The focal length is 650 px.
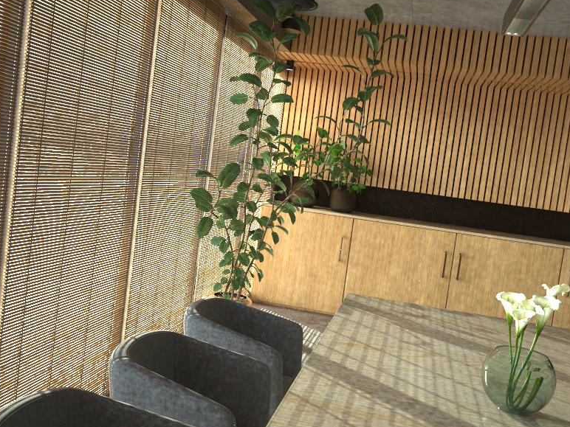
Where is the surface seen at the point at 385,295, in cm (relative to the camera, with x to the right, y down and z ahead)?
(122, 100, 795)

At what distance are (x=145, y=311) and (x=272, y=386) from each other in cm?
181

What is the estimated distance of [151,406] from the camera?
2671 mm

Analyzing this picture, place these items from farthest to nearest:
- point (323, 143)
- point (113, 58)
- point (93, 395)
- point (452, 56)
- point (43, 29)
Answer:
point (323, 143) > point (452, 56) > point (113, 58) > point (43, 29) > point (93, 395)

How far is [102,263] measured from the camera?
419 centimetres

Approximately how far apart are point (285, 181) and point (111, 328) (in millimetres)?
4803

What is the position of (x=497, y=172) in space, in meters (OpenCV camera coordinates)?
(2.67, -0.51, 8.19)

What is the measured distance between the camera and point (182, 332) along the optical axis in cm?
594

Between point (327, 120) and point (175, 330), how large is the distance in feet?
12.9

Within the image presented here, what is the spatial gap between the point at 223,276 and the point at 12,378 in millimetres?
3691

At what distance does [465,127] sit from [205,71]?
157 inches

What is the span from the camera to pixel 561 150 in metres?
8.02

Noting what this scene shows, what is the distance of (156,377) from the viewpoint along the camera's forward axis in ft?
8.79

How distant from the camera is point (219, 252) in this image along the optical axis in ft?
22.1

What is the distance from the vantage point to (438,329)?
3.99m

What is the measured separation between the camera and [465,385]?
2944mm

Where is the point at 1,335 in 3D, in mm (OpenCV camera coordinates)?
(-1386, 600, 3230)

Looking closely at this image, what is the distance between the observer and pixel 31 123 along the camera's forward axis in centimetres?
322

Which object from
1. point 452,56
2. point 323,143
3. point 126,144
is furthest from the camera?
point 323,143

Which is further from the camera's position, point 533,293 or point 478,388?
point 533,293

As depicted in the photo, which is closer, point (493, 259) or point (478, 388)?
point (478, 388)

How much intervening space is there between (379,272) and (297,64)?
283cm
